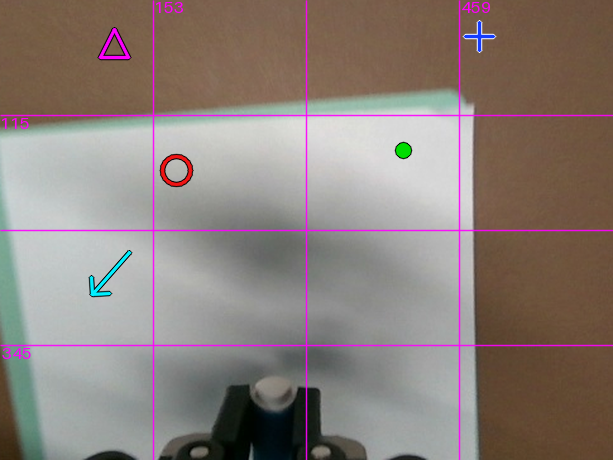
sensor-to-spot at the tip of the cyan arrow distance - 0.225 metres.
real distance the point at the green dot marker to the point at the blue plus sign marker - 0.059 metres.
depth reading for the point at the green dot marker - 0.217 metres.
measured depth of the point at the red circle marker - 0.218 metres.
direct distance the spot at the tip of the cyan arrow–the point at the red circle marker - 0.070 metres.
